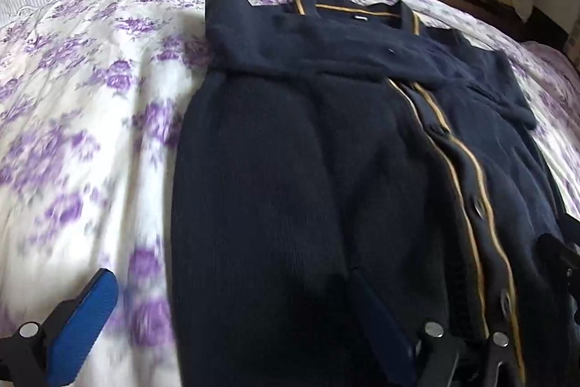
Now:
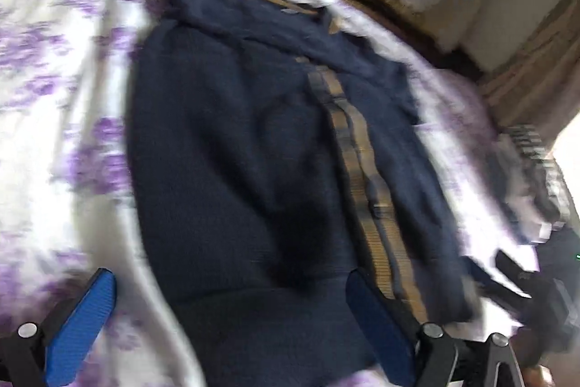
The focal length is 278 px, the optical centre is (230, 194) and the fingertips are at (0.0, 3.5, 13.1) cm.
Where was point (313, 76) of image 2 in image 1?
[405, 105]
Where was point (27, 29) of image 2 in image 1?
[49, 129]
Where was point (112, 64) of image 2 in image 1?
[146, 161]
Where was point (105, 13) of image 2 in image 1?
[140, 81]
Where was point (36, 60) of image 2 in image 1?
[56, 175]
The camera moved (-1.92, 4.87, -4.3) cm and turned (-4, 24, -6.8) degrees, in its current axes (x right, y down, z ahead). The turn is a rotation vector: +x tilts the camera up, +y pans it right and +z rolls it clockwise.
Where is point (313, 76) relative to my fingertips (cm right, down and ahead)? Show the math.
Match in image 1: (405, 105)
Lens distortion: too large to triangulate
Estimated depth ≈ 23.8 cm
Right of the camera ≈ 7.8 cm
Down from the camera ≈ -11.2 cm
From the fingertips = (right, down, depth) − fingertips = (7.8, -11.2, 23.8) − (0.0, 3.5, 13.1) = (7.8, -14.7, 10.7) cm
Between the fingers? no
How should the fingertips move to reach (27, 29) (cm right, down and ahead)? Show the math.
Match in image 1: (49, 129)
Lens distortion: too large to triangulate
Estimated depth ≈ 13.6 cm
Right of the camera ≈ -15.1 cm
Down from the camera ≈ -12.2 cm
From the fingertips = (right, down, depth) − fingertips = (-15.1, -12.2, 13.6) − (0.0, 3.5, 13.1) = (-15.1, -15.7, 0.5) cm
Between the fingers? no
